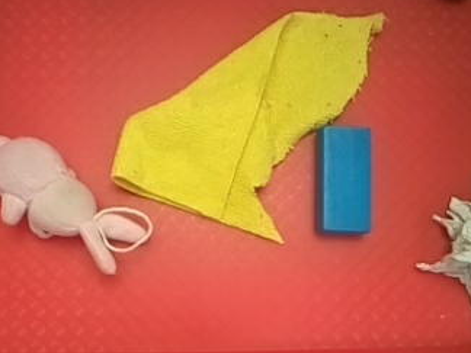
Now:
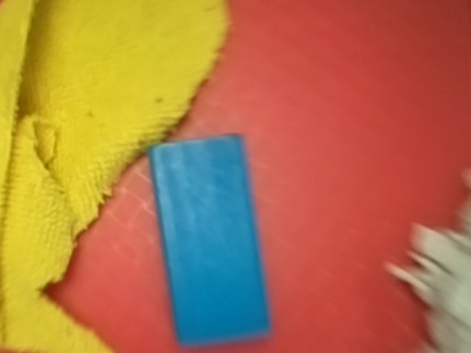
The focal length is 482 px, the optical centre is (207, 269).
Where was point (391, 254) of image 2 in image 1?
[436, 209]
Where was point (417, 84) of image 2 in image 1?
[461, 122]
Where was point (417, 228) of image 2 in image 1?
[452, 198]
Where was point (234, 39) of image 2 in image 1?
[368, 80]
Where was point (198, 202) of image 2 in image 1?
[343, 158]
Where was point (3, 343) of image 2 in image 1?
[221, 217]
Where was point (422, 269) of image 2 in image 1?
[452, 219]
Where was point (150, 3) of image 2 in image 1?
[329, 53]
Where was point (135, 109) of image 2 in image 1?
[315, 106]
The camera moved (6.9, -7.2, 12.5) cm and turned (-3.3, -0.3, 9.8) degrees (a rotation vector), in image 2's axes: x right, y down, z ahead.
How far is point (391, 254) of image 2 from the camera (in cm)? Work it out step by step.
Match in image 1: (436, 209)
Lens distortion: small
With the camera's turn undone = (436, 209) rotated by (3.3, 0.3, -9.8) degrees = (426, 141)
Disparity in y = 141 - 254 = -113 px
Pixels from centre = 141 - 269 = -128 px
Depth = (focal length * move down - pixels from centre * move ahead) / disparity = (482 * (-7.2) - (-128) * 12.5) / (-113) = (-3470.4 - (-1600)) / (-113) = -1870.4 / (-113) = 16.6 cm
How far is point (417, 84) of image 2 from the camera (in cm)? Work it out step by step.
Match in image 1: (461, 122)
Lens distortion: too large to triangulate
Depth by eye ≈ 16.2 cm
